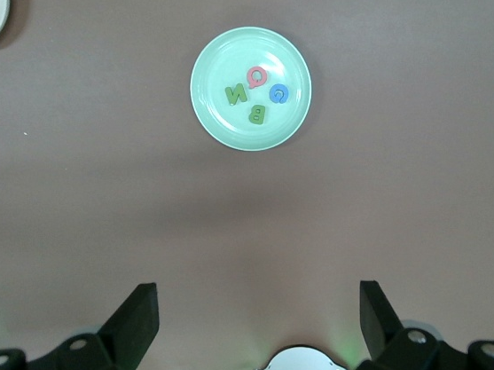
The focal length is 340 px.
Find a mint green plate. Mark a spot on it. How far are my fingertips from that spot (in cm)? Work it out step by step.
Where the fingertips would meet: at (259, 287), depth ≈ 16.4 cm
Mint green plate: at (212, 116), depth ≈ 58.5 cm
Ahead = object depth - fingertip depth = 58.5 - 16.4 = 42.1 cm
Right of the fingertips ≈ -10.7 cm
Down from the fingertips ≈ -13.8 cm
Total distance = √(ahead² + right² + down²) = √(42.1² + (-10.7)² + (-13.8)²) = 45.6 cm
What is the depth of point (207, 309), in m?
0.682
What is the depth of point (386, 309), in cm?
12.1
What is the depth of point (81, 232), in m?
0.661
